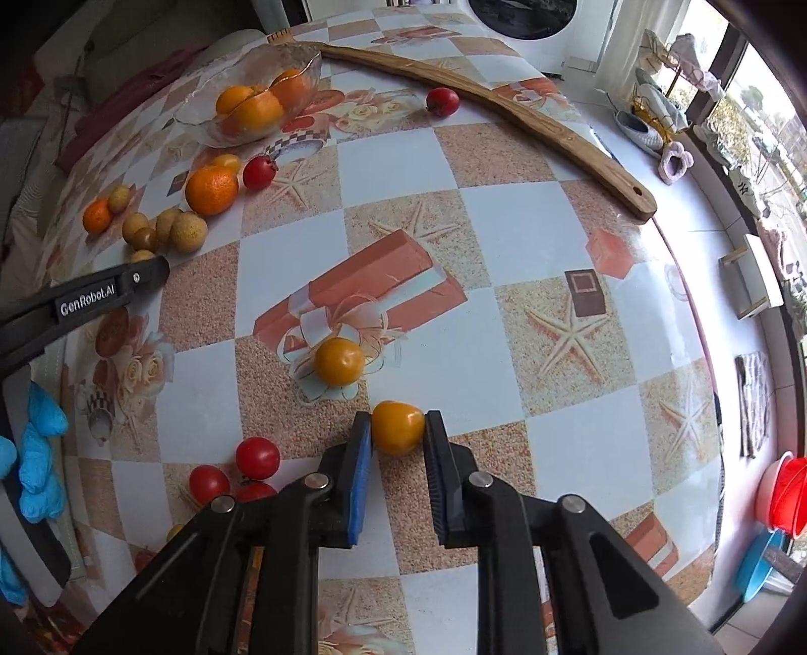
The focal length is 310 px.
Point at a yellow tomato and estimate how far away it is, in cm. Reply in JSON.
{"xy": [397, 427], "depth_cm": 11.1}
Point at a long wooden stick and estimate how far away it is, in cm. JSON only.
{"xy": [504, 111], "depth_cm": 16.2}
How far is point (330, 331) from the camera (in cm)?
14.2
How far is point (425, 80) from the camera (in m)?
0.180
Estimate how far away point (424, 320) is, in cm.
13.9
